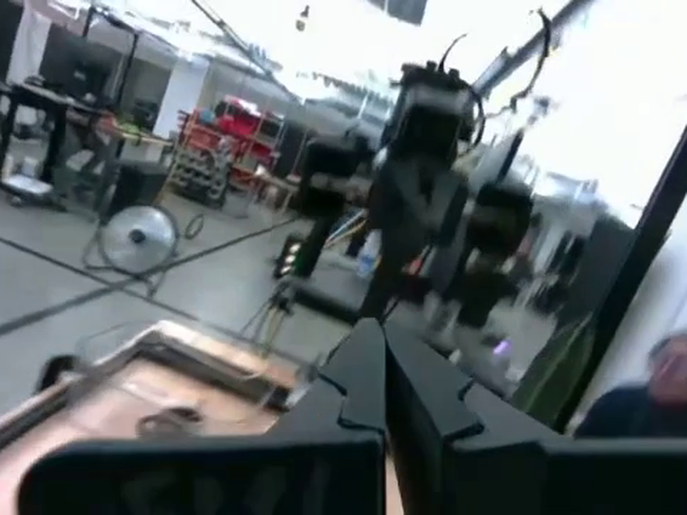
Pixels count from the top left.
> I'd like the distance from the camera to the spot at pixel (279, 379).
approximately 0.77 metres
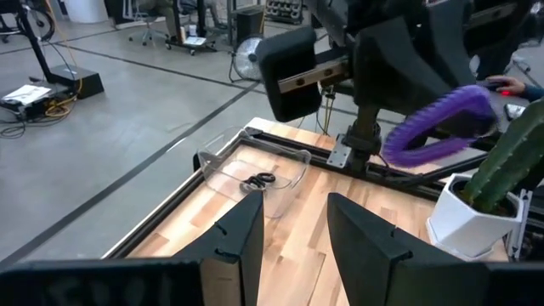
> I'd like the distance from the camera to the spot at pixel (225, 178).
approximately 0.76 metres
